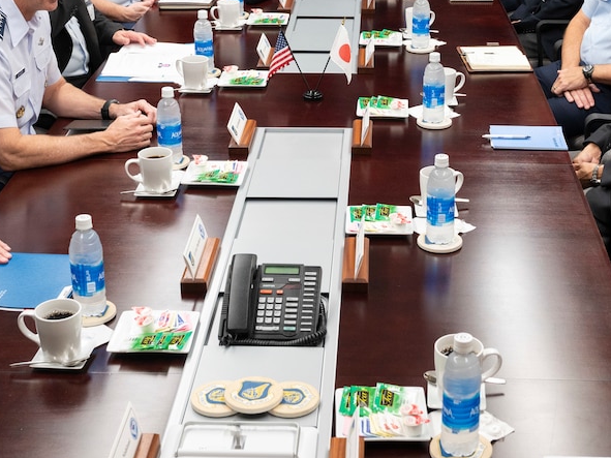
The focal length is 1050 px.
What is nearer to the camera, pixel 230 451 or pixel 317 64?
pixel 230 451

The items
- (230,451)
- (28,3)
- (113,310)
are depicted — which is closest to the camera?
(230,451)

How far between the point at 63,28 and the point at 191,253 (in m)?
1.93

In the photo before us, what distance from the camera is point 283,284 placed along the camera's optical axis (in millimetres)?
2005

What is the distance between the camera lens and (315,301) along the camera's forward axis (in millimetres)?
1956

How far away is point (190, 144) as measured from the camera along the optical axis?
9.27ft

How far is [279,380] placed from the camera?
1.80m

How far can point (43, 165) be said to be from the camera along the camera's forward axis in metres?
2.74

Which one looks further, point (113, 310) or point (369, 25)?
point (369, 25)

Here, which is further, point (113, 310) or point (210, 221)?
point (210, 221)

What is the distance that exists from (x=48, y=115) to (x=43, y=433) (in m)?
1.90

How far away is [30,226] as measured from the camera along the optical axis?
240 cm

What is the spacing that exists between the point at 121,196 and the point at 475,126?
3.32 feet

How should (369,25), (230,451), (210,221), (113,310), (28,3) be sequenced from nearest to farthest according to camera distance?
(230,451) < (113,310) < (210,221) < (28,3) < (369,25)

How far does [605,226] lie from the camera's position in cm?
293

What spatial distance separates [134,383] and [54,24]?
84.9 inches

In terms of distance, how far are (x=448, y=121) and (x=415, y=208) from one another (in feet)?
1.96

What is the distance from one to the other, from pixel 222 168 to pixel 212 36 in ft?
3.89

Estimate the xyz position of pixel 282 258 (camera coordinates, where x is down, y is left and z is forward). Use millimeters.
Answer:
(62, 47, 2214)

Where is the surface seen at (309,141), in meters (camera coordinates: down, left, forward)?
(-0.24, -0.01, 2.85)

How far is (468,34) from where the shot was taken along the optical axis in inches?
150

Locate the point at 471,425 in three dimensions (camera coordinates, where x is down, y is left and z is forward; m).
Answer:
(0.30, -0.25, 1.60)

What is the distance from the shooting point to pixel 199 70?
10.5 ft
